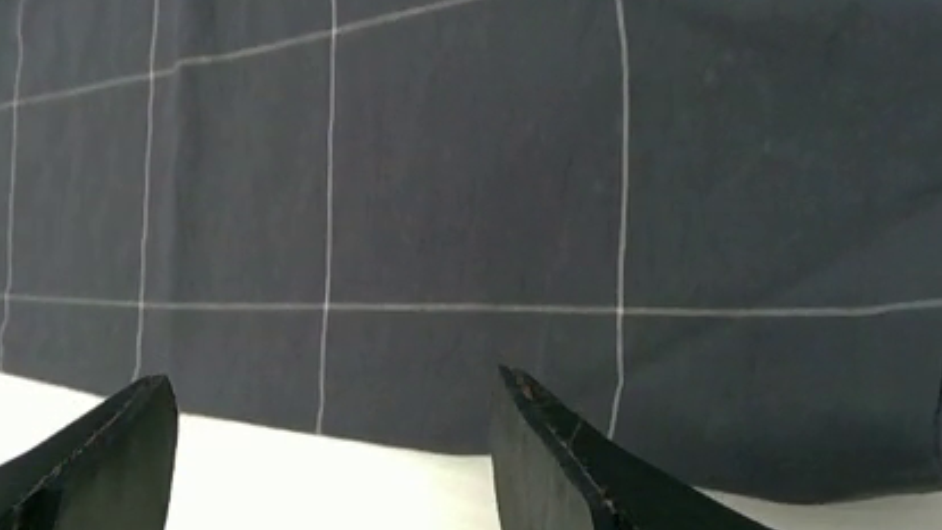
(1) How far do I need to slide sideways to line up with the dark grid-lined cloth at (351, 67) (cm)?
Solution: Right by 0.2 cm
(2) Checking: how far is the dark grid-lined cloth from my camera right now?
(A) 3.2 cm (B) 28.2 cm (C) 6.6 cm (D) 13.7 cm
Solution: B
